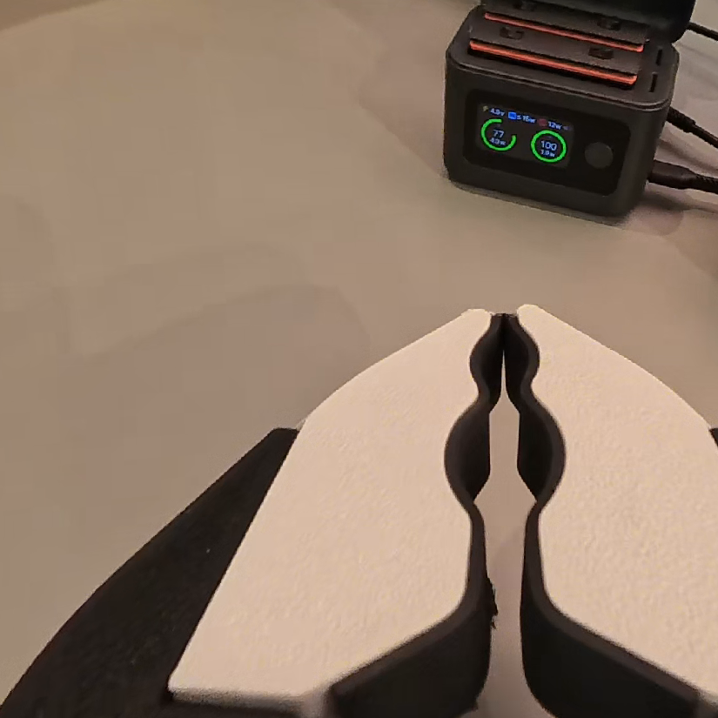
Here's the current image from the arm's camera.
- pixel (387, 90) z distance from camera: 0.305 m
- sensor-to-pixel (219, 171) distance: 0.276 m
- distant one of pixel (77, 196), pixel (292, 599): pixel (77, 196)
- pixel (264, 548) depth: 0.082 m
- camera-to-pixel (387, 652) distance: 0.068 m
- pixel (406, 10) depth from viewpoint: 0.345 m
